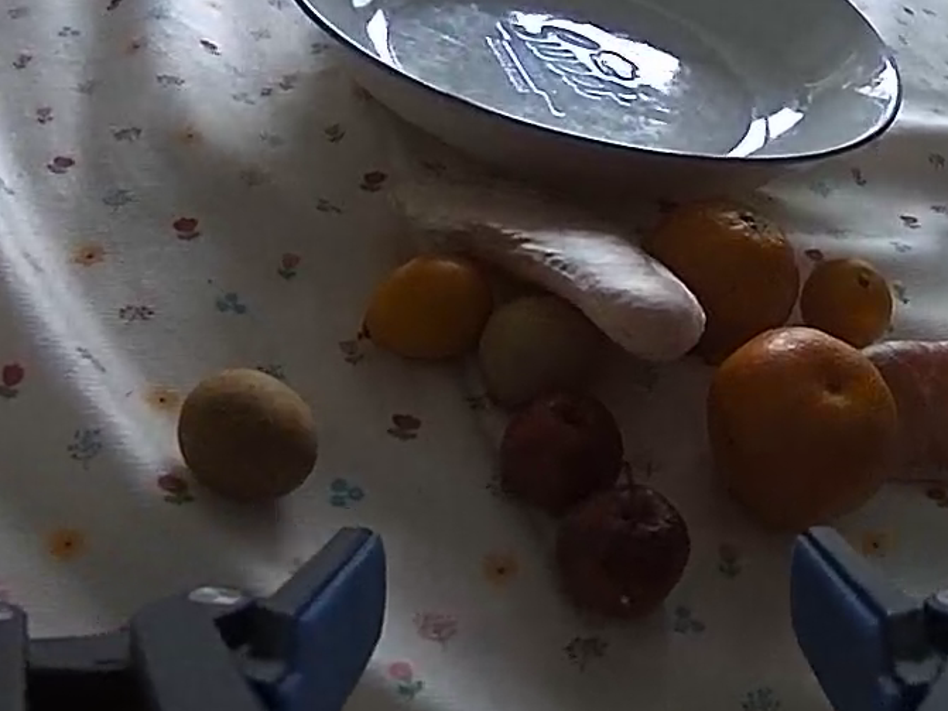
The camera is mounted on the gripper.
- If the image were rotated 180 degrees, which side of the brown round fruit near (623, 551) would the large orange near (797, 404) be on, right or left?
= left
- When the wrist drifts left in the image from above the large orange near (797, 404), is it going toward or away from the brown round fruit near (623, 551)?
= toward
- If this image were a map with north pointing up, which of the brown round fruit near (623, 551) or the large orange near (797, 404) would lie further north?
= the large orange
